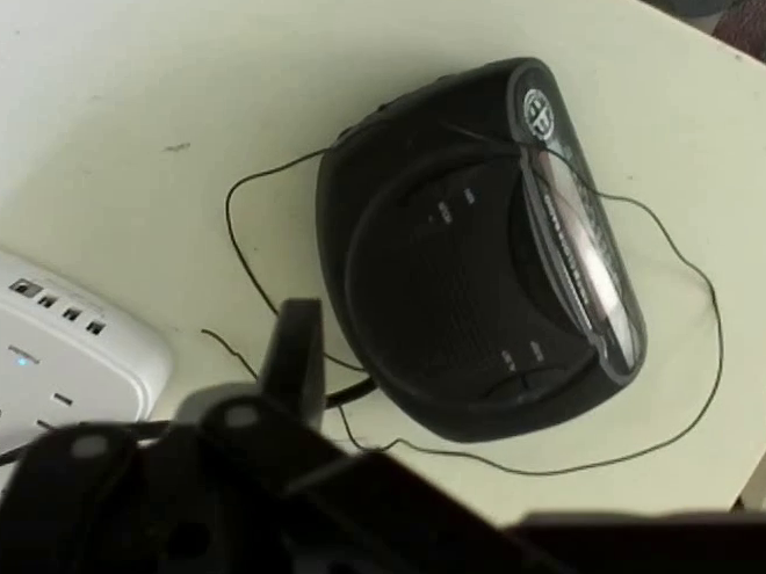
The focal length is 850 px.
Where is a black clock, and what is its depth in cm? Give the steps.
Position in the image: (460, 263)
Edge pixels: (407, 94), (533, 432)
Span in the image = sqrt((533 - 407)**2 + (432 - 94)**2) = 361 px
Actual span ~ 13.5 cm
Depth = focal length * actual span / span in the image = 850 * 13.5 / 361 = 31.8 cm
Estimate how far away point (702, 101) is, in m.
0.331
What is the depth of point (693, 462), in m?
0.370
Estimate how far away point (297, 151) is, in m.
0.332
